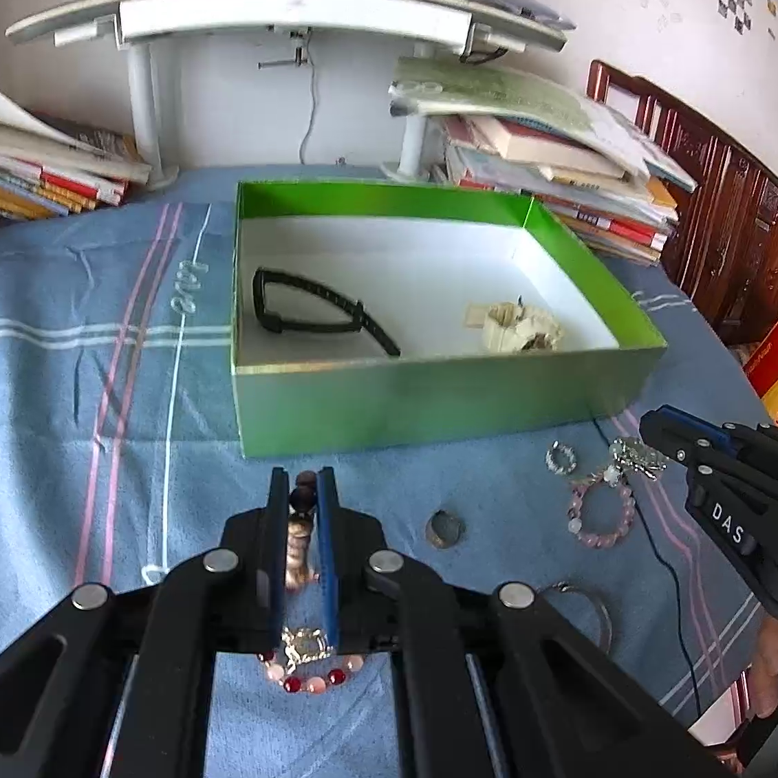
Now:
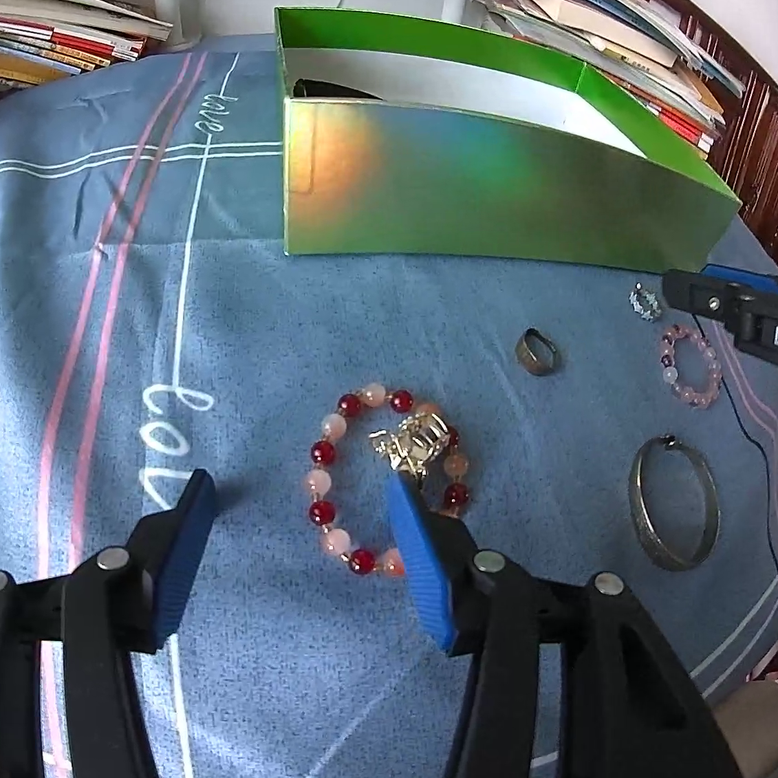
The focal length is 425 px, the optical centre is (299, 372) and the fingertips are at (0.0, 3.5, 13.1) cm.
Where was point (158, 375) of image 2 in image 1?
[151, 558]
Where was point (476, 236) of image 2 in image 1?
[398, 435]
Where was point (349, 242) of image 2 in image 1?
[293, 446]
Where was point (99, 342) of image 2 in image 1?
[105, 528]
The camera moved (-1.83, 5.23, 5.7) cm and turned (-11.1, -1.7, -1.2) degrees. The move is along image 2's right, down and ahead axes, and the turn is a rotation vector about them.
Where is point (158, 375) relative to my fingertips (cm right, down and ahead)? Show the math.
In image 1: (151, 558)
Lens distortion: too large to triangulate
Depth by eye ≈ 14.9 cm
Right of the camera ≈ -5.1 cm
Down from the camera ≈ 0.1 cm
Offset = (right, down, depth) − fingertips = (-5.1, 0.1, 14.9) − (0.0, 3.5, 13.1) = (-5.1, -3.4, 1.8) cm
If I closed now, would that point be between the fingertips? no
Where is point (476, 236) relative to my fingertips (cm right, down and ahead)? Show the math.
In image 1: (398, 435)
Lens distortion: too large to triangulate
Depth by eye ≈ 17.1 cm
Right of the camera ≈ 7.9 cm
Down from the camera ≈ -6.1 cm
Offset = (right, down, depth) − fingertips = (7.9, -6.1, 17.1) − (0.0, 3.5, 13.1) = (7.9, -9.6, 4.0) cm
If I closed now, would that point be between the fingertips? no
